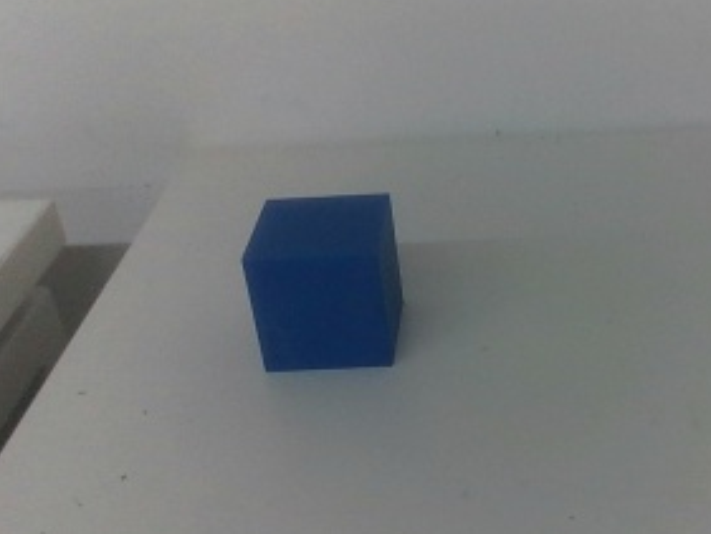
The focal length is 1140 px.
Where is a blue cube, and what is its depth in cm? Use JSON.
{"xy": [320, 254], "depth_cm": 40.5}
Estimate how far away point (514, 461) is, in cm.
38.5
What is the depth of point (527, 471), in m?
0.381
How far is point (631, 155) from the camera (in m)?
0.590
